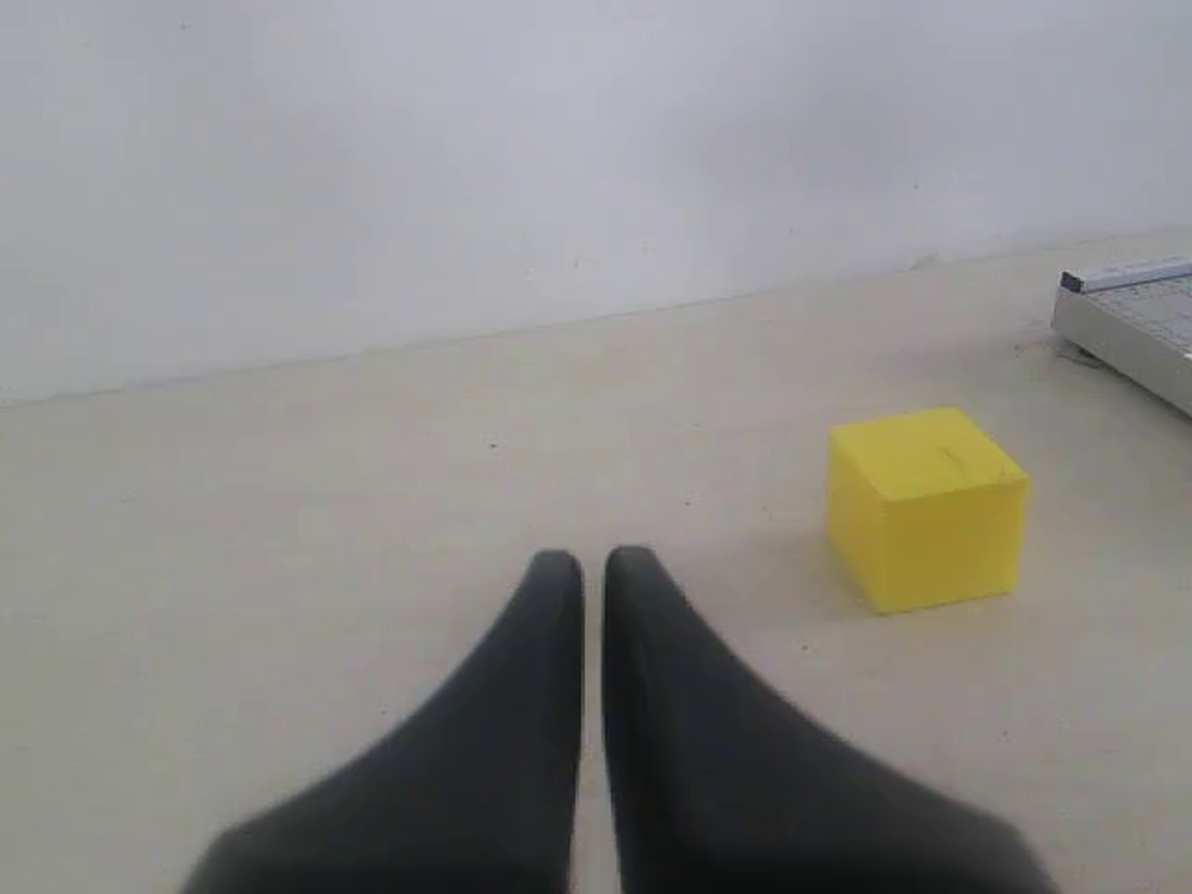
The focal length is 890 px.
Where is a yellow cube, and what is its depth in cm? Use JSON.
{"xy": [926, 509], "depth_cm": 36.5}
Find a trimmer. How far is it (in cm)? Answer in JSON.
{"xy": [1137, 326], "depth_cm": 51.7}
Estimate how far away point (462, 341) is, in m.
0.68
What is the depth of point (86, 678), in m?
0.40
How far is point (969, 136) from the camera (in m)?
0.67
